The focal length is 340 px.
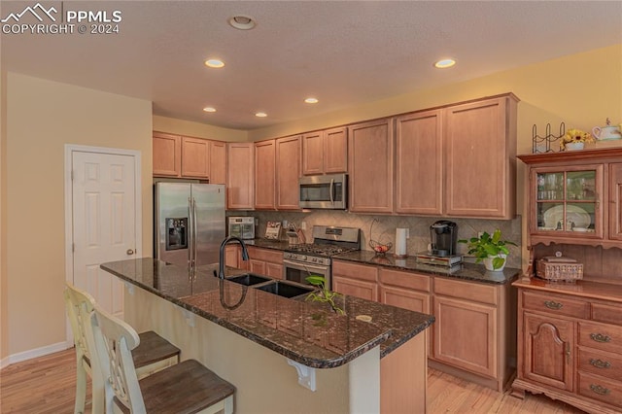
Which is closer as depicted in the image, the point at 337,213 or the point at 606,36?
the point at 606,36

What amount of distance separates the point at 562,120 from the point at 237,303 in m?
2.95

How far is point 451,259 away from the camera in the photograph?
3062 mm

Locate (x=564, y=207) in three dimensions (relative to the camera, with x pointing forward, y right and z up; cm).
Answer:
(259, 192, 0)

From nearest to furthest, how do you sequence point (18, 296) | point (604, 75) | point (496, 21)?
point (496, 21), point (604, 75), point (18, 296)

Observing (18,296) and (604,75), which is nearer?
(604,75)

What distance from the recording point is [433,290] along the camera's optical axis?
2971 millimetres

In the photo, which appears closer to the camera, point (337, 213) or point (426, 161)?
point (426, 161)

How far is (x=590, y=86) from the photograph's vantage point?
8.86 ft

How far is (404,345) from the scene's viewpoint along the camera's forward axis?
160 cm

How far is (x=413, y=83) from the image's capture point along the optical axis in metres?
3.41

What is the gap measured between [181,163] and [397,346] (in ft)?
13.5

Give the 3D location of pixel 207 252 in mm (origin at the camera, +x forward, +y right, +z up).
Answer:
(4480, -1357, -593)

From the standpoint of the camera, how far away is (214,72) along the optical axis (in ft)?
10.2

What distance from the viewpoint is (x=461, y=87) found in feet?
11.0

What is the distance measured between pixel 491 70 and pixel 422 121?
2.35 ft

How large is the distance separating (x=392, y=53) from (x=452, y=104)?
2.67ft

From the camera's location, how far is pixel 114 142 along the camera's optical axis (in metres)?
3.82

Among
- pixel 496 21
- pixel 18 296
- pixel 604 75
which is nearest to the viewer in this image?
pixel 496 21

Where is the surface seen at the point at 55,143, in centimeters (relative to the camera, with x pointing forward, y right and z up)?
(342, -255, 64)

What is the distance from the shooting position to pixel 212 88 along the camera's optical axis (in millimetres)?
3562

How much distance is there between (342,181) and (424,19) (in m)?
2.05

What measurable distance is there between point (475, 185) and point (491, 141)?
39cm
